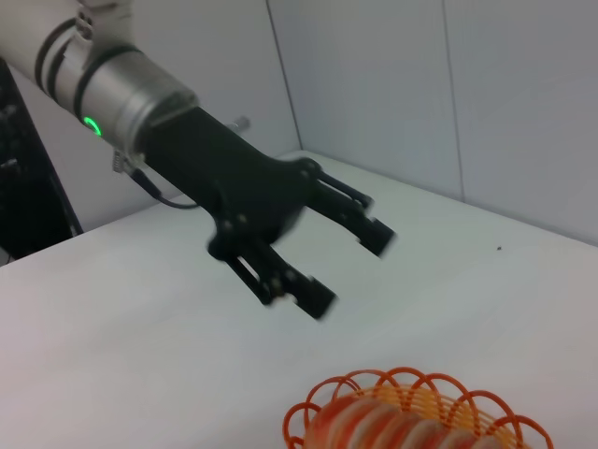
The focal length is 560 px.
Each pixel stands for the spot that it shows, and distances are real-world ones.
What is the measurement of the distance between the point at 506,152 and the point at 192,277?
0.384 meters

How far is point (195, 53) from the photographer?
0.936 m

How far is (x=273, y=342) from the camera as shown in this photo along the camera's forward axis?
0.525 meters

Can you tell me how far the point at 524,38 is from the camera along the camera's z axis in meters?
0.528

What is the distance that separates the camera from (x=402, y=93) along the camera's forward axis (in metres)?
0.713

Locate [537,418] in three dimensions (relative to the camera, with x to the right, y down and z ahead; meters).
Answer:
(0.154, 0.128, 0.378)

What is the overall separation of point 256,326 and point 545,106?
0.345 m

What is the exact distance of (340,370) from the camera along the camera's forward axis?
46.7cm

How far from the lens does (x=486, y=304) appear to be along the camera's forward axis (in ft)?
1.635

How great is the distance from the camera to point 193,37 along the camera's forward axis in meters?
0.928

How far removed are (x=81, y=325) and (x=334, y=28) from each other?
512 millimetres

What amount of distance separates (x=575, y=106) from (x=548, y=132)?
0.131ft

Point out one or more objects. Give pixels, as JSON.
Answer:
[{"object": "basket", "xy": [392, 398]}]

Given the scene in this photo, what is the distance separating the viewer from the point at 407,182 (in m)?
0.782

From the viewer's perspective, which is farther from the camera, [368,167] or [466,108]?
[368,167]

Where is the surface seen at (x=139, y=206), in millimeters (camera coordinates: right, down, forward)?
(-284, -34, 974)

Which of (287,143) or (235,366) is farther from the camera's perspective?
(287,143)

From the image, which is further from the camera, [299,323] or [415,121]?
[415,121]
